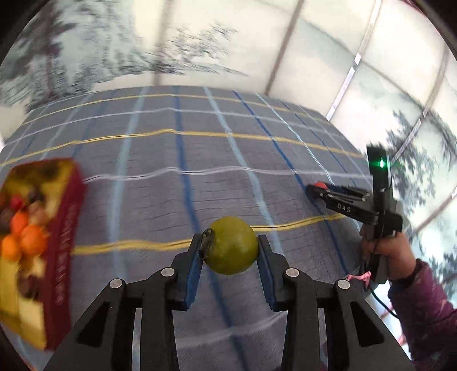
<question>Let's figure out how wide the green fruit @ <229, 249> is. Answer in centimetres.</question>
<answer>~3.7 centimetres</answer>
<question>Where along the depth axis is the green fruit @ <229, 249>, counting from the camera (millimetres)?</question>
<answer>~101 millimetres</answer>
